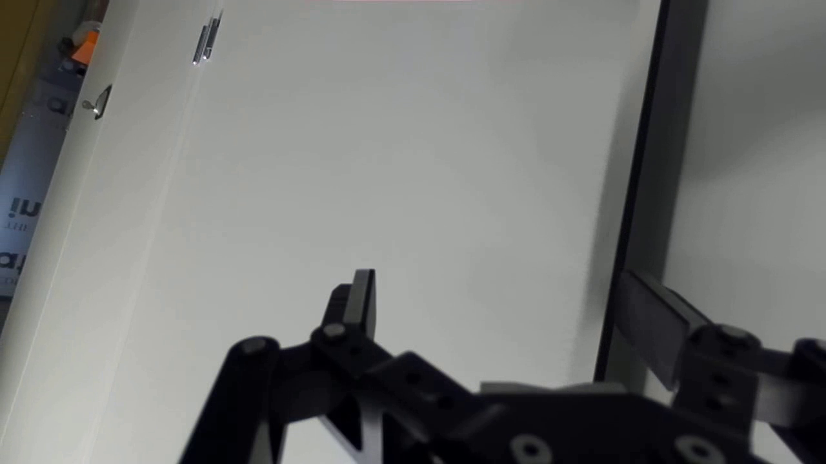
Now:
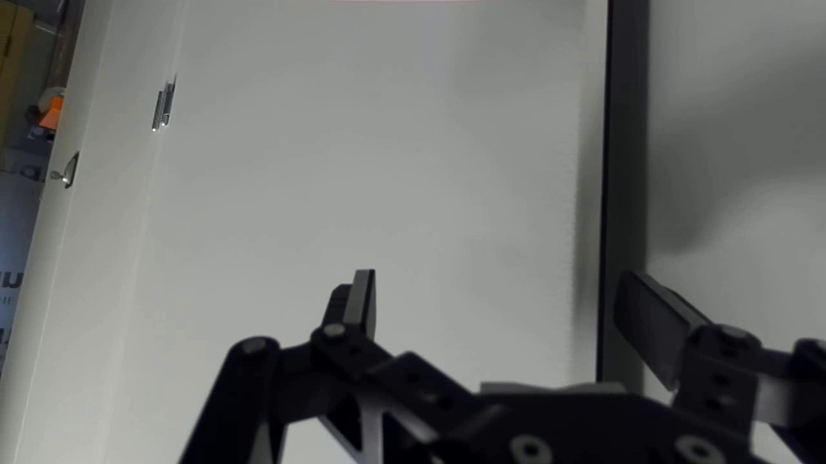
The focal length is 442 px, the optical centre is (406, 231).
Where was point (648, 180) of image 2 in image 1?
[691, 112]
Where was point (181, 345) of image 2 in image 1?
[205, 264]
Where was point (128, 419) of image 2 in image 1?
[144, 333]
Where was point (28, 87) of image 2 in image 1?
[63, 20]
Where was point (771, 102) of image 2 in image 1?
[822, 41]
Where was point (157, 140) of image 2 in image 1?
[195, 75]
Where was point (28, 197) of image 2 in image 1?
[53, 130]
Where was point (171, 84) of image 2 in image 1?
[217, 19]
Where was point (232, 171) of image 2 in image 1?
[273, 102]
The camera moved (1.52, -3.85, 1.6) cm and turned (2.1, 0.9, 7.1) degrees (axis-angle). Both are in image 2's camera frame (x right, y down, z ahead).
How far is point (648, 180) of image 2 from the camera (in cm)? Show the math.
Match in image 1: (691, 112)
Lens distortion: small
Without the rotation = (691, 112) rotated by (-2.1, -0.9, -7.1) degrees = (663, 97)
Shift in y = 97 - 180 = -83 px
Pixels from centre = 97 - 231 = -134 px
Depth = (focal length × move down - pixels from centre × move ahead) / shift = (442 × (-3.85) - (-134) × 1.6) / (-83) = (-1701.7 - (-214.4)) / (-83) = -1487.3 / (-83) = 17.9 cm
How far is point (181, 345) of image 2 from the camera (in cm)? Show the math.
Match in image 1: (205, 264)
Lens distortion: small
Without the rotation = (205, 264) rotated by (-2.1, -0.9, -7.1) degrees = (202, 306)
Shift in y = 306 - 345 = -39 px
Pixels from centre = 306 - 231 = 75 px
Depth = (focal length × move down - pixels from centre × move ahead) / shift = (442 × (-3.85) - 75 × 1.6) / (-39) = (-1701.7 - 120) / (-39) = -1821.7 / (-39) = 46.7 cm
